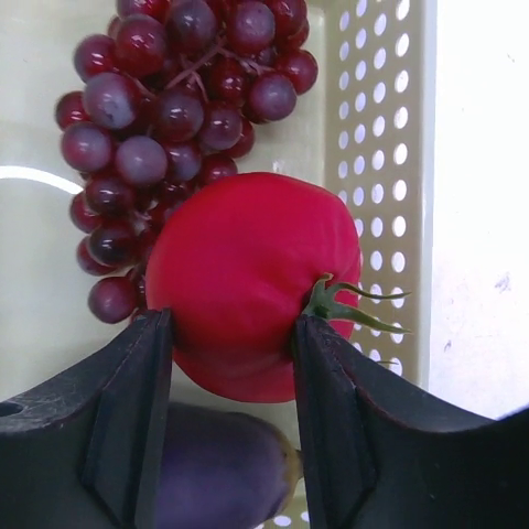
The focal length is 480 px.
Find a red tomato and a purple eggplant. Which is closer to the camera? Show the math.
Red tomato: pixel (259, 236), depth: about 13.8 cm
Purple eggplant: pixel (229, 467), depth: about 20.1 cm
Comparison: 13.8 < 20.1
Closer: red tomato
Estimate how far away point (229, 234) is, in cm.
14.0
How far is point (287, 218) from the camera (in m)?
0.141
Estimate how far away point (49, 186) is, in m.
0.229
